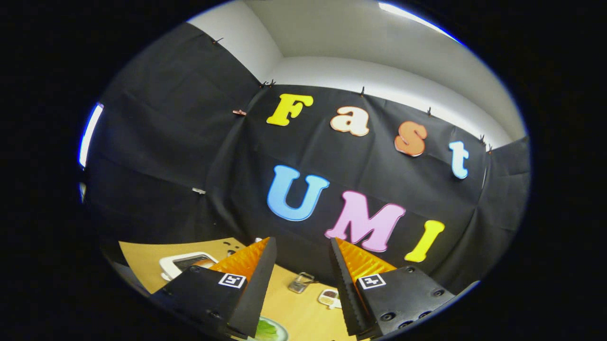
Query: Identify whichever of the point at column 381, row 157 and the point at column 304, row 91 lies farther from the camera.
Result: The point at column 304, row 91
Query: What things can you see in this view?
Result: There are big cut-out letters on a dark cloth backdrop, a table with a few small items on it, and the two fingers of a gripper.
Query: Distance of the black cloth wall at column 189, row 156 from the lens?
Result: About 0.766 m
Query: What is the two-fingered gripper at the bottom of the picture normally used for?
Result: It is used for grasping, holding and moving objects.
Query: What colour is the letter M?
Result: The letter M is pinkish purple.
